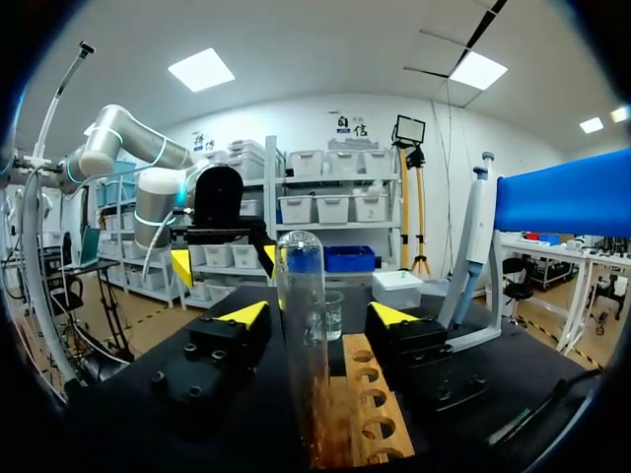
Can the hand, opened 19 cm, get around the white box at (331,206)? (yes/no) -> no
